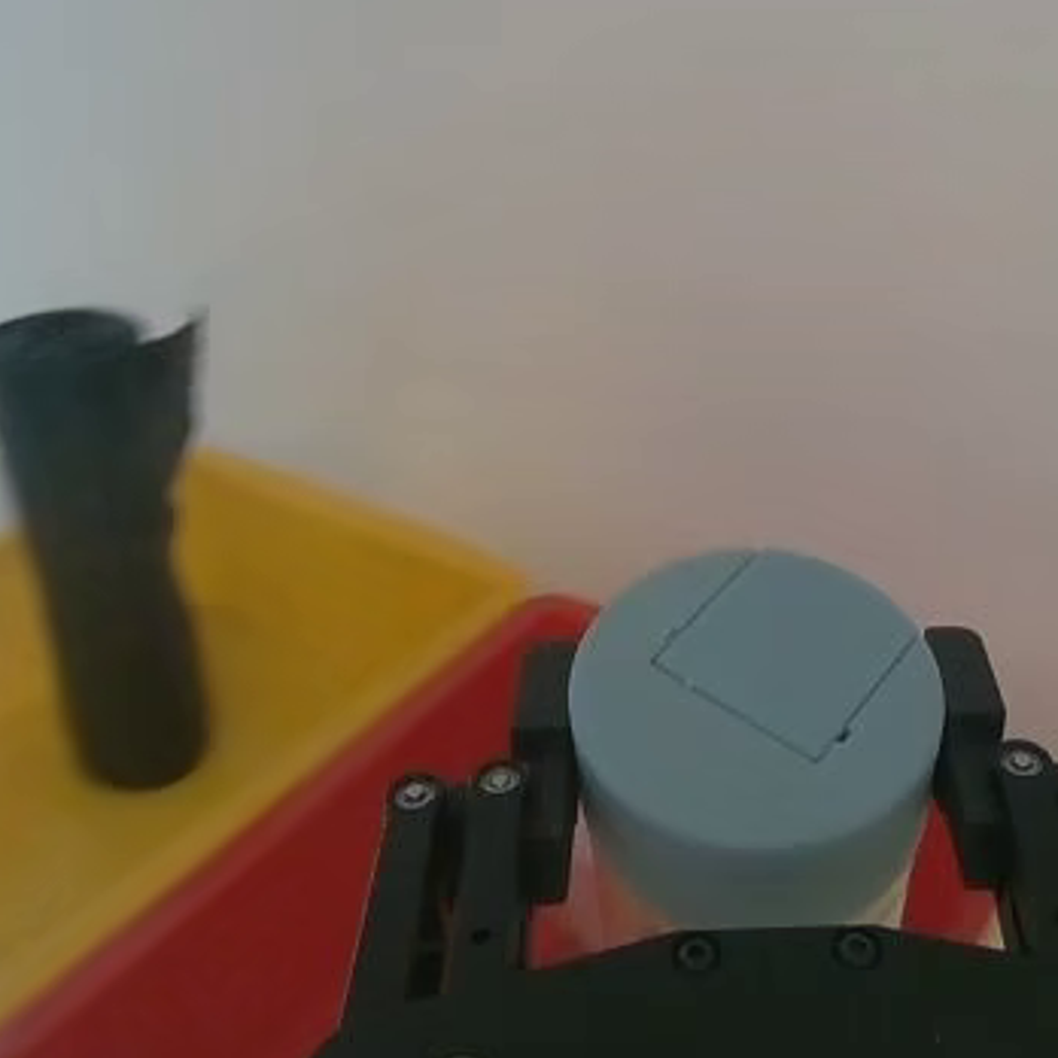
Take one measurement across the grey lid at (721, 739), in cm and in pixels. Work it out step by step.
Physical size ~ 4.6 cm
Endpoints: (576, 742), (941, 736)
Apparent size = sqrt((941 - 576)**2 + (742 - 736)**2) = 365 px
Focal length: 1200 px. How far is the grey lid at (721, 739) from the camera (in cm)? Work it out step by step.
Depth = focal length * physical size / apparent size = 1200 * 4.6 / 365 = 15.1 cm
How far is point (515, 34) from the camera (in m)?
0.426
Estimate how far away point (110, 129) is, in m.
0.589
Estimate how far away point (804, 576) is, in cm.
16.5
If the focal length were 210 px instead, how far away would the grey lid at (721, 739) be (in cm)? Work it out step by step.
Depth = focal length * physical size / apparent size = 210 * 4.6 / 365 = 2.6 cm
